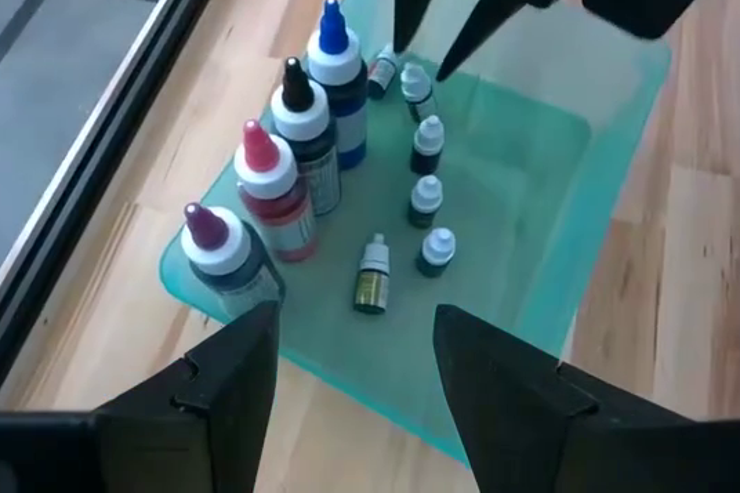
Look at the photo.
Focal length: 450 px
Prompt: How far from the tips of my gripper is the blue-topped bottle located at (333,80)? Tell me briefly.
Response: From the end effector fingertips to the blue-topped bottle located at (333,80) it is 162 millimetres.

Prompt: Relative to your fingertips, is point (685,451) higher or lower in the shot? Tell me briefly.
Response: In the shot, point (685,451) appears lower than the fingertips.

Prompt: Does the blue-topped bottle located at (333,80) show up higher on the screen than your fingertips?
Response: Yes.

